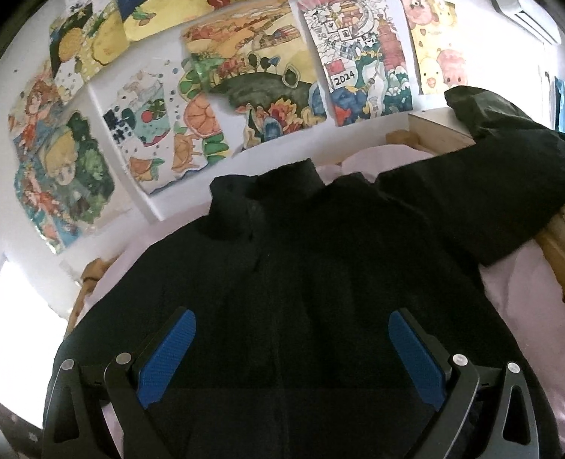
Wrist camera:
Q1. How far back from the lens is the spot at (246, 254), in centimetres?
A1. Maybe 37.8 centimetres.

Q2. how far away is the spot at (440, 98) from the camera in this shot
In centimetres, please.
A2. About 51.3 centimetres from the camera.

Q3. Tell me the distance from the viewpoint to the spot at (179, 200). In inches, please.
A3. It's roughly 22.7 inches from the lens.

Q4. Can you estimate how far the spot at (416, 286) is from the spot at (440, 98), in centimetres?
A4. About 65.7 centimetres apart.

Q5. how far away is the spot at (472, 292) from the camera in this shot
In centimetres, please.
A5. Somewhere near 19.4 centimetres.

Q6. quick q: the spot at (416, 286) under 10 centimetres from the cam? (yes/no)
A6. No

